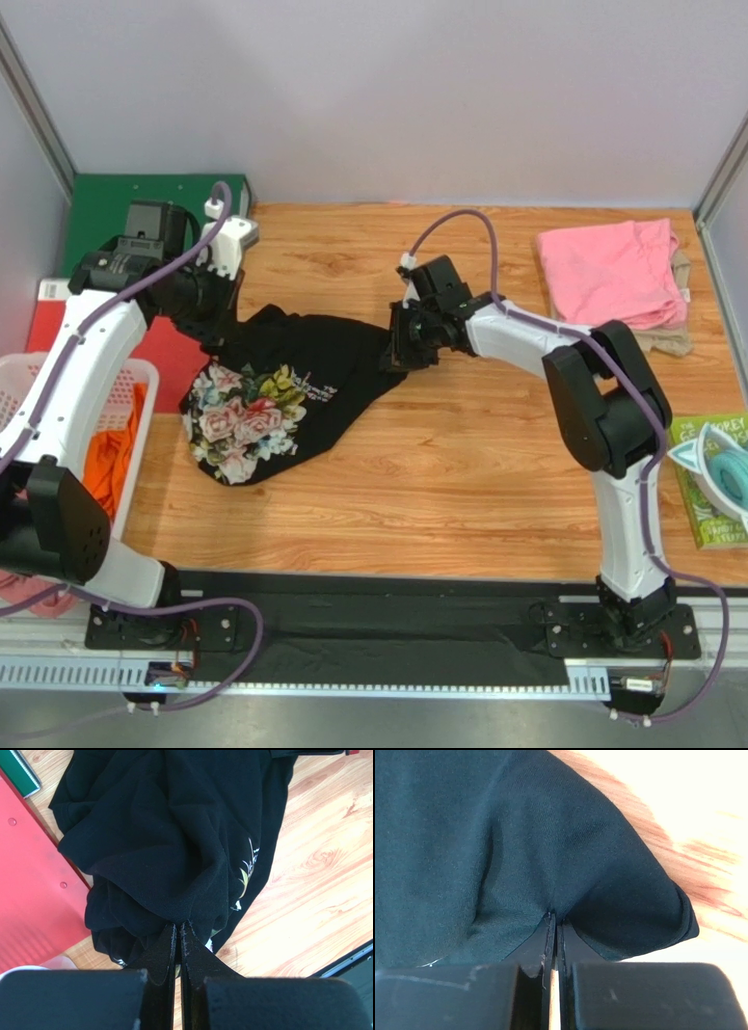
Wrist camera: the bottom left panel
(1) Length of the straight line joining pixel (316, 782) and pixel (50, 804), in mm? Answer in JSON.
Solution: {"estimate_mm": 333}
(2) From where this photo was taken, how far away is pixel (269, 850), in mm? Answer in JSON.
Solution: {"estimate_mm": 330}
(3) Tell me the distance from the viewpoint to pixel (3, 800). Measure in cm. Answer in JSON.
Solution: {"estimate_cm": 26.4}
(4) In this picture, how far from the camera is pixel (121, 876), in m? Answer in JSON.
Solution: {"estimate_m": 0.164}
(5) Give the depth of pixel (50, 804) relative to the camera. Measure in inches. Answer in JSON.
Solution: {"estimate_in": 11.1}
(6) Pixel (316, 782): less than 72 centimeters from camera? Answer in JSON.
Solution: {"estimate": true}
